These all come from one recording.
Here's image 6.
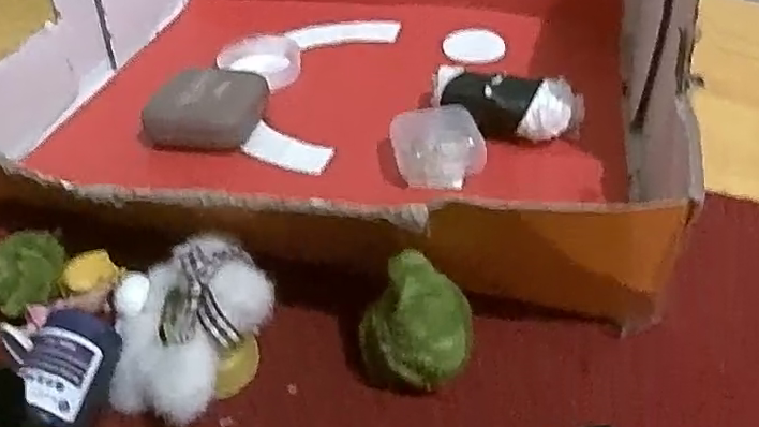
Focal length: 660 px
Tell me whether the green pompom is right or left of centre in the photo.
left
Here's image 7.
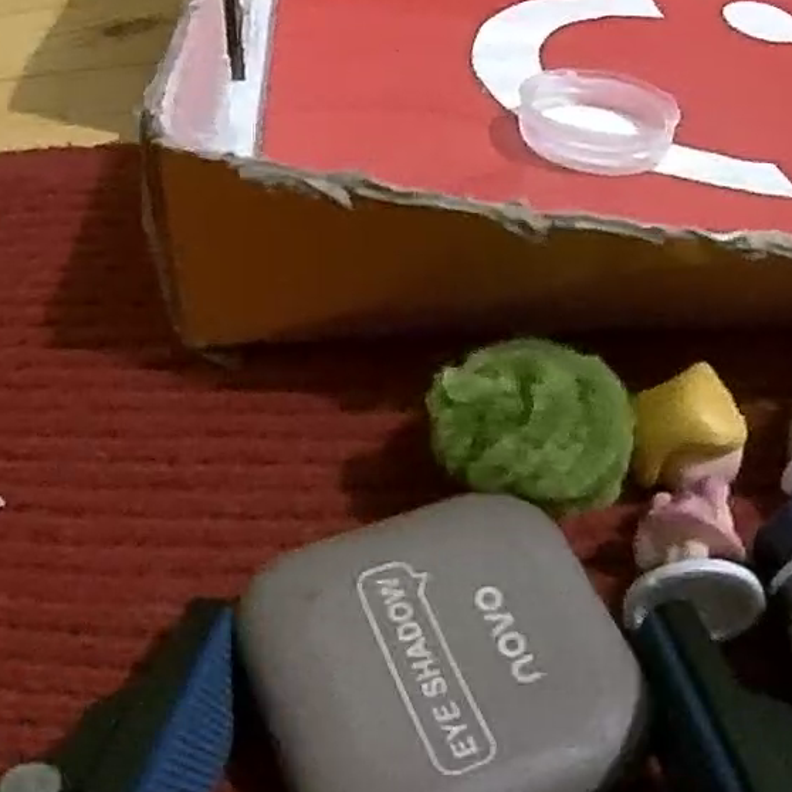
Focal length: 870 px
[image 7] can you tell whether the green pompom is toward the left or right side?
right
